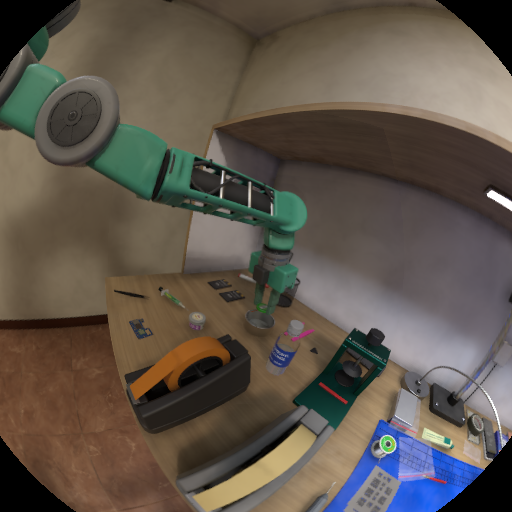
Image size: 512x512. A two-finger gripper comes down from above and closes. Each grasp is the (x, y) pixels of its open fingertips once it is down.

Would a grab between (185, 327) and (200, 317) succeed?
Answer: Yes

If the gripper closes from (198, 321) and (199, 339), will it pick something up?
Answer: No

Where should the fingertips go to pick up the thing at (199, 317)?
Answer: [[184, 322], [208, 325]]

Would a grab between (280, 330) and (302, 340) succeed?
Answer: Yes

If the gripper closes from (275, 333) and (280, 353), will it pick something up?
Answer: No

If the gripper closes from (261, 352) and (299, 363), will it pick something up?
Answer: Yes

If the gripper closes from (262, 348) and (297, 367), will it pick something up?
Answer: Yes

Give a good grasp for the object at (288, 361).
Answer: [[265, 351], [294, 364]]

